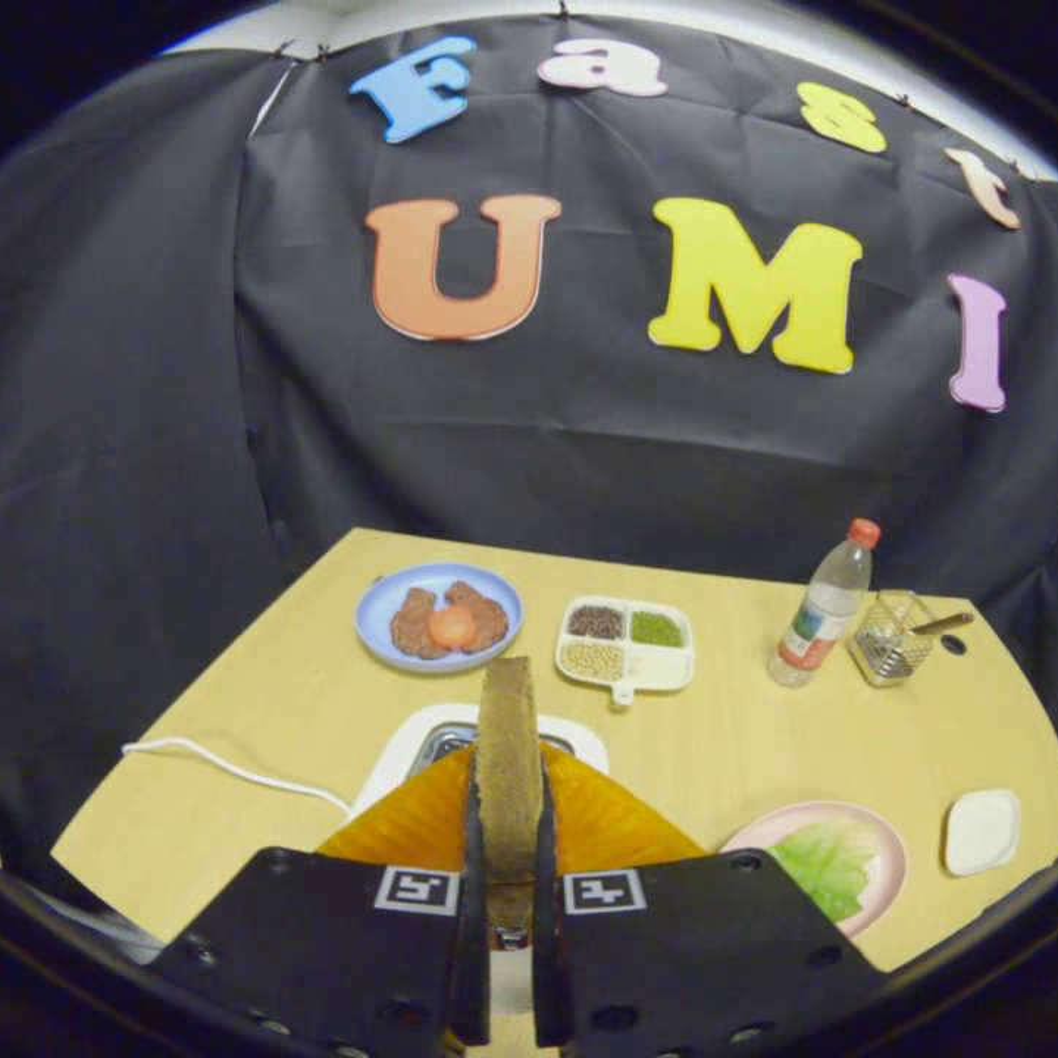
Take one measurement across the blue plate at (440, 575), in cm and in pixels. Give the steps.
Physical span ≈ 20.7 cm
Edges: (354, 617), (522, 617)
Span in the image = 522 − 354 = 168 px
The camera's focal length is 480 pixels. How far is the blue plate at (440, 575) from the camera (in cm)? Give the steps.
Depth = focal length × physical span / span in the image = 480 × 20.7 / 168 = 59.1 cm
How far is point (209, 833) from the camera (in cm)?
24.3
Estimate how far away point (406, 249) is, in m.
0.625
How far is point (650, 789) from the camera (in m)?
0.357
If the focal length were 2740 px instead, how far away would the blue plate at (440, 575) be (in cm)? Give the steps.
Depth = focal length × physical span / span in the image = 2740 × 20.7 / 168 = 337.6 cm
